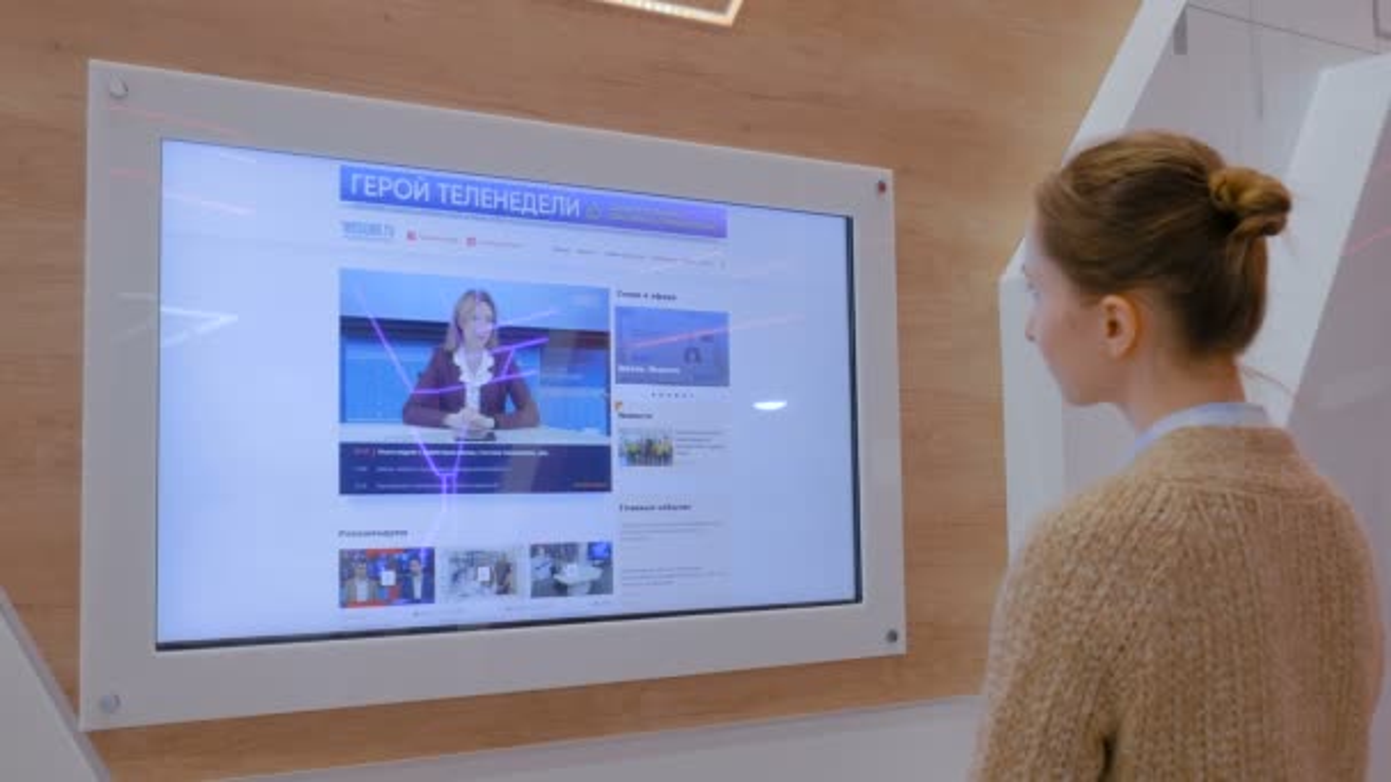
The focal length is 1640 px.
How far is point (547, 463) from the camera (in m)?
2.650
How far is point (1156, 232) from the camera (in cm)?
196.4
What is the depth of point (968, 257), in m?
3.123
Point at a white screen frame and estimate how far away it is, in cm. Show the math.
Location: (465, 652)
Opposite edges: (88, 378), (897, 447)
Apparent size = √((897 − 88)² + (447 − 378)²) = 812 px
Physical size ≈ 124.0 cm
Distance from the camera = focal length × physical size / apparent size = 1640 × 124.0 / 812 = 250.4 cm
